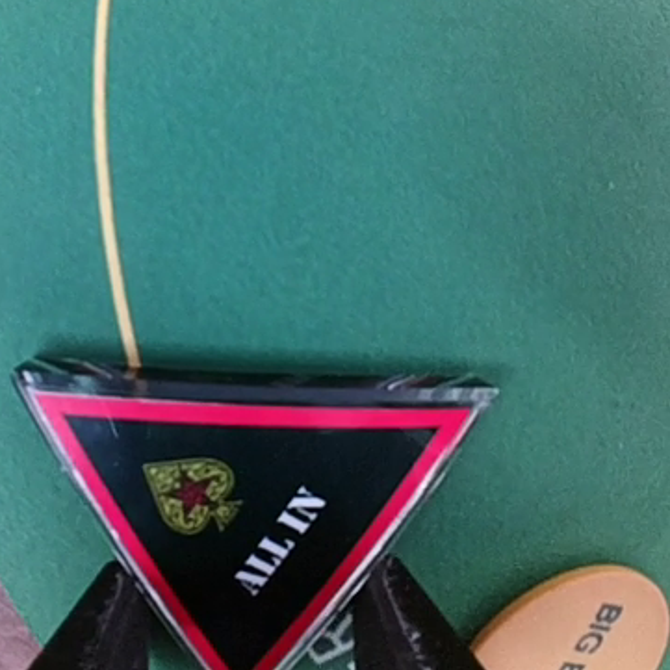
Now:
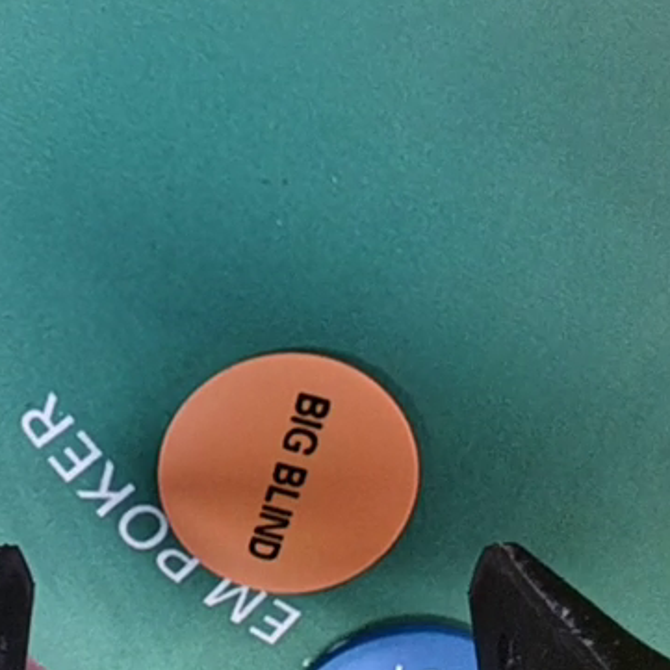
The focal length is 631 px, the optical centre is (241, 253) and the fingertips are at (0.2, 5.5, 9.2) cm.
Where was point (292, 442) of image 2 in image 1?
[582, 644]
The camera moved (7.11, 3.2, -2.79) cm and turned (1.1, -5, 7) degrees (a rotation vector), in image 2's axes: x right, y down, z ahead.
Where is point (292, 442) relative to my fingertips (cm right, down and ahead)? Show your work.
Same point in image 1: (582, 644)
Lens distortion: too large to triangulate
Depth by eye ≈ 11.2 cm
Right of the camera = (x - centre x) · depth / focal length = (292 - 241) · 11.2 / 631 = 0.9 cm
Down from the camera = (y - centre y) · depth / focal length = (442 - 253) · 11.2 / 631 = 3.4 cm
Offset = (right, down, depth) - fingertips = (0.9, 3.4, 11.2) - (0.2, 5.5, 9.2) = (0.7, -2.1, 2.0) cm
Between the fingers? no
